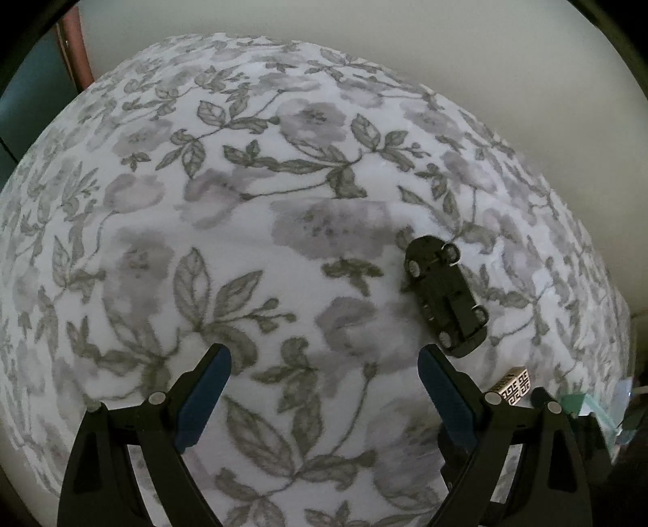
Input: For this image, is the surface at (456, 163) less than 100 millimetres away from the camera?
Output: No.
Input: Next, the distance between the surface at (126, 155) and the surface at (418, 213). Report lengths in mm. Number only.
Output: 257
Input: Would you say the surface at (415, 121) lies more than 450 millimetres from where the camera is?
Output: No.
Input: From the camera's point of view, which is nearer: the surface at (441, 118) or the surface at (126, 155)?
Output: surface at (126, 155)
